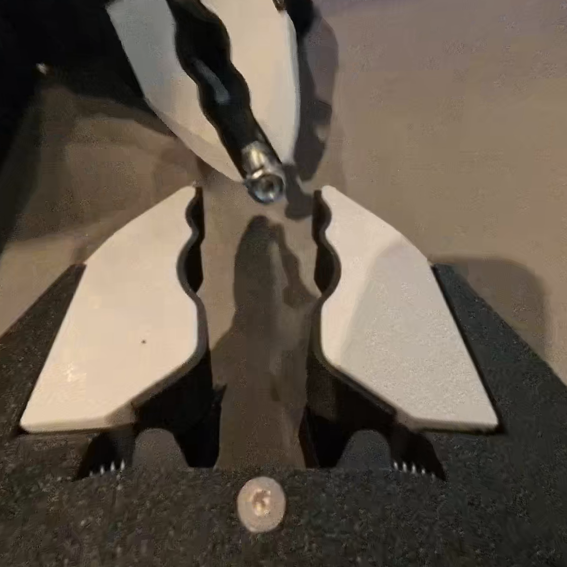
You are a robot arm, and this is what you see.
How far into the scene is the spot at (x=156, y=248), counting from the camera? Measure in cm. 9.5 cm
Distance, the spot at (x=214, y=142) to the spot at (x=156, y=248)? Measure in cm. 7.8 cm
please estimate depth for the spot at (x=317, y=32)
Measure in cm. 22.6 cm
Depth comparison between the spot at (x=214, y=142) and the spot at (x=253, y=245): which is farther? The spot at (x=253, y=245)
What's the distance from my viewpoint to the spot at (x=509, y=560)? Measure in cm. 5.0 cm
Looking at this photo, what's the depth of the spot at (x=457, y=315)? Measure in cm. 8.3 cm
